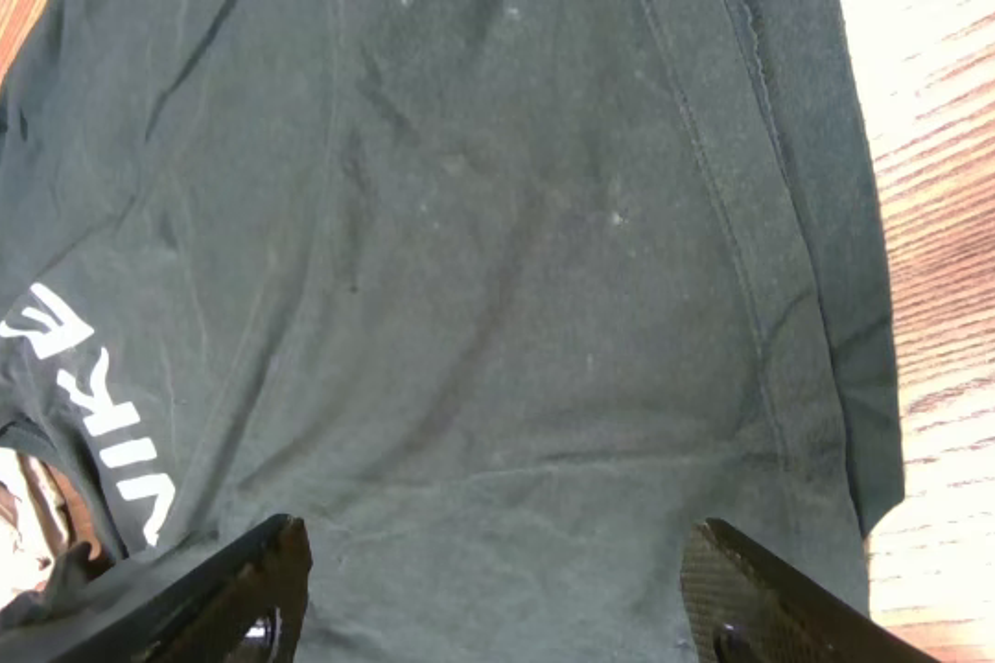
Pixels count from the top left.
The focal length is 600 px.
sideways offset of the T-shirt at (415, 273) from fingertips - left: 3.8 cm
